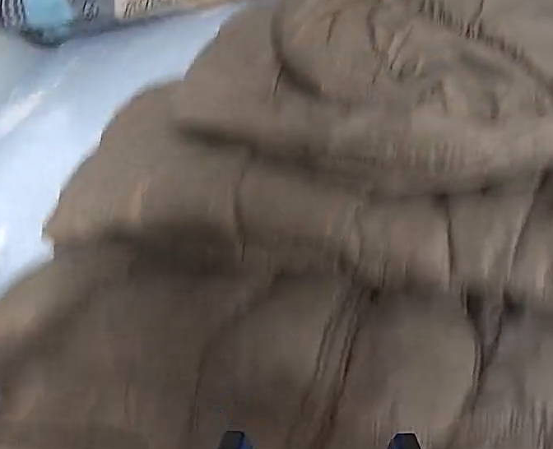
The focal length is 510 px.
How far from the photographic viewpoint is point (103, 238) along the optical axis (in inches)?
12.50

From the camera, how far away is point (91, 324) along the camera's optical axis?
0.267 metres

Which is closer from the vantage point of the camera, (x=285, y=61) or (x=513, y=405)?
(x=513, y=405)

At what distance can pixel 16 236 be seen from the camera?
17.79 inches

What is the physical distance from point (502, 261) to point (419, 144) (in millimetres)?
63

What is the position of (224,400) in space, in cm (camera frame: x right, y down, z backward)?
(-2.4, 7.8, -21.5)

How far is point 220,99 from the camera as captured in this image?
297 mm

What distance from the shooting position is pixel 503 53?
244 mm

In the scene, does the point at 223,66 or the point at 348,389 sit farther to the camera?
the point at 223,66

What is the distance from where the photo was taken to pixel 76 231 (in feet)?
1.055

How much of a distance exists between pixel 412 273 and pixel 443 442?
73 mm

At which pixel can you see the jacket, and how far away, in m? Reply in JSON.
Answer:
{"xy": [490, 325], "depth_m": 0.197}

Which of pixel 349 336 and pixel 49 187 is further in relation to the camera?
pixel 49 187

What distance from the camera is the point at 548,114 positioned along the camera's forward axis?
0.654 ft

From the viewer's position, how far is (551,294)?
177 mm

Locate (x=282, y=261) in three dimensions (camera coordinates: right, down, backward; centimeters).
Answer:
(0.3, 1.9, -25.7)

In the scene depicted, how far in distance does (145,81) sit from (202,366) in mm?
494

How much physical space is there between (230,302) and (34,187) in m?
0.366
